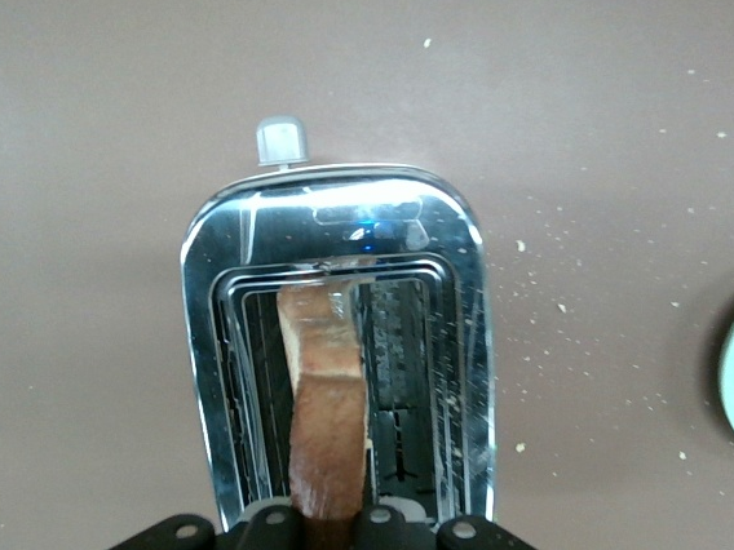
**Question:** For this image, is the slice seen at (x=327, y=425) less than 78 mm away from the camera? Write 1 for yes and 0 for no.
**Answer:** 0

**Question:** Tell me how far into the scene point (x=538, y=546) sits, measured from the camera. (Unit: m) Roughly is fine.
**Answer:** around 0.47 m

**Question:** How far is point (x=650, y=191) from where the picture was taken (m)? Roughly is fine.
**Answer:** around 0.41 m

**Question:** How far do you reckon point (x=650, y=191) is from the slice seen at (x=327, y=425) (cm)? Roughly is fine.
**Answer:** around 39 cm

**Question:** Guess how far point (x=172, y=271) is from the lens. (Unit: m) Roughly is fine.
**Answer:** around 0.42 m

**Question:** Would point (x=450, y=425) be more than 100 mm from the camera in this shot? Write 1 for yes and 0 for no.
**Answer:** 1

